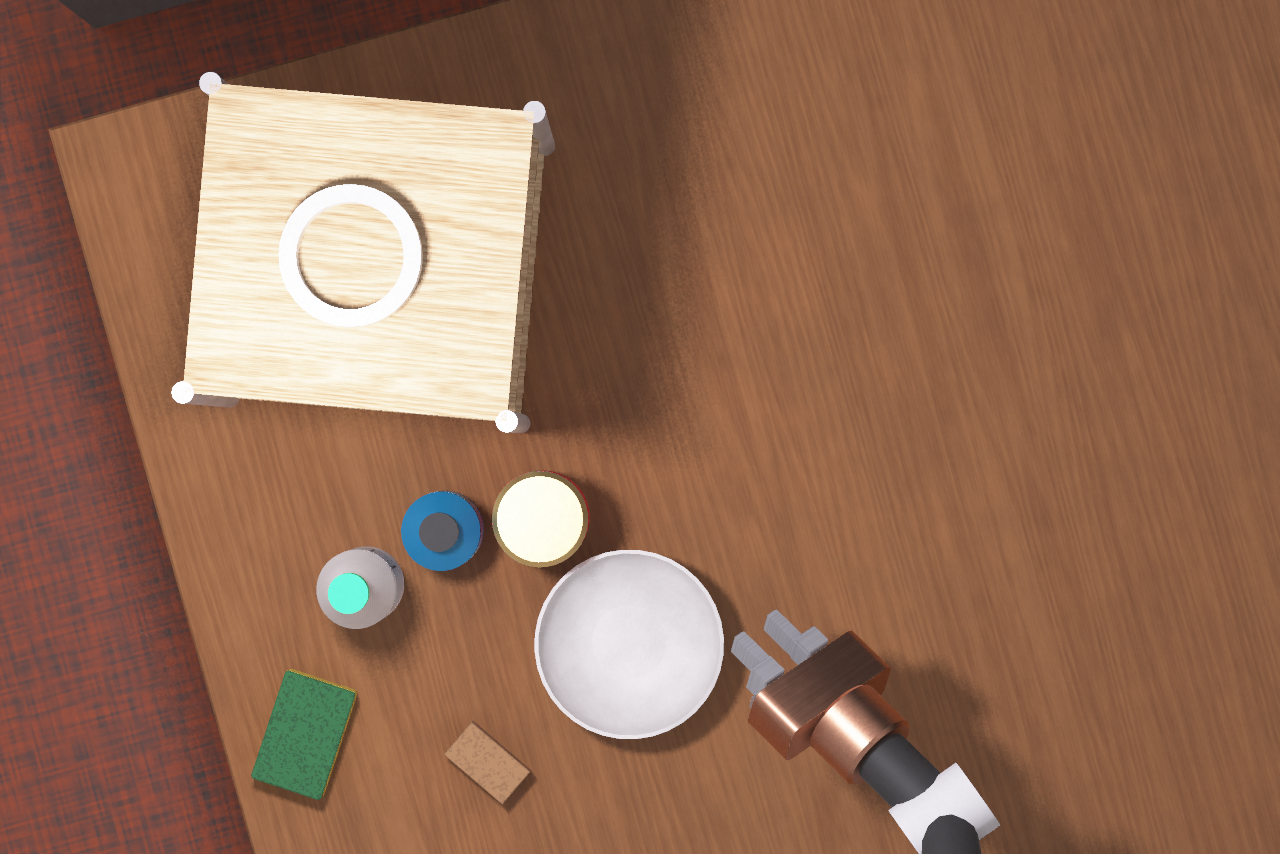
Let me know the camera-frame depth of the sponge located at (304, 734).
3.64 m
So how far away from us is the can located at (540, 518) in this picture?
3.56 m
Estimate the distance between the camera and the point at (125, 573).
4.44 m
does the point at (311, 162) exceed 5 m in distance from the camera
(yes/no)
No
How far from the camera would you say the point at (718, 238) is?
3.68 m
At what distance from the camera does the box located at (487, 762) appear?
3.65 m
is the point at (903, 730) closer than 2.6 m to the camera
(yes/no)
No
